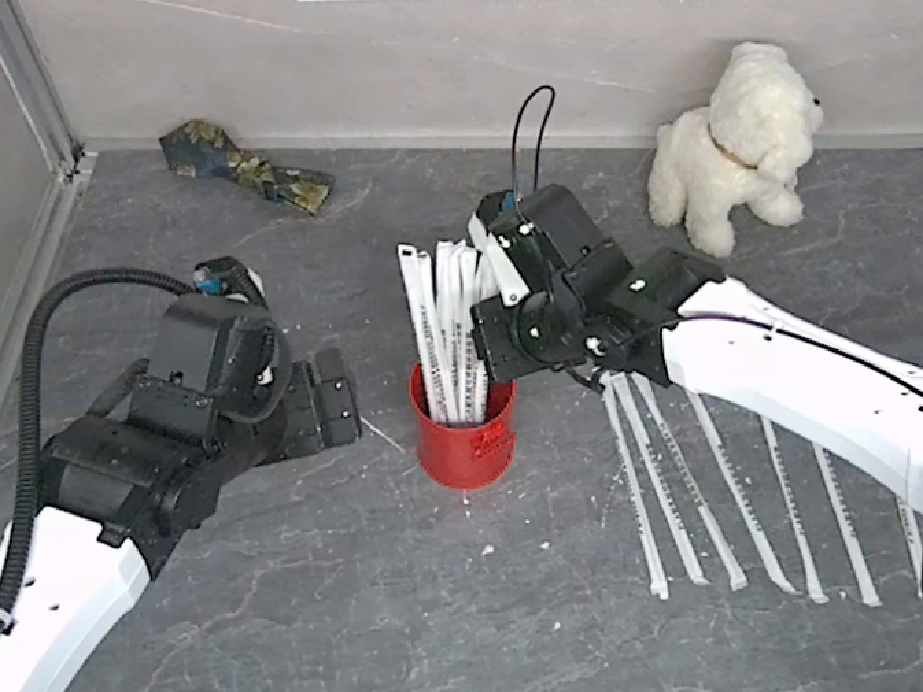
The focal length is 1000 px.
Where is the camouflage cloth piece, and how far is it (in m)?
(202, 147), 1.179 m
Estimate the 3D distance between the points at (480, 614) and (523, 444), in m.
0.167
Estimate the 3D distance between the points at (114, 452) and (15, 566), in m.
0.074
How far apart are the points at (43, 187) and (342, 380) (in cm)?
74.5
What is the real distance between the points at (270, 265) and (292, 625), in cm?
40.2
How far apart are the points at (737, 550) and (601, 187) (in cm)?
45.4
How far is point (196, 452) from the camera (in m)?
0.545
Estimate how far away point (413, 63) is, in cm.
117.6
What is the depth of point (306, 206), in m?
1.153
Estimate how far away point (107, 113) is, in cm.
123.6
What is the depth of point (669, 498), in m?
0.938
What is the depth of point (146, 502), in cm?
50.7
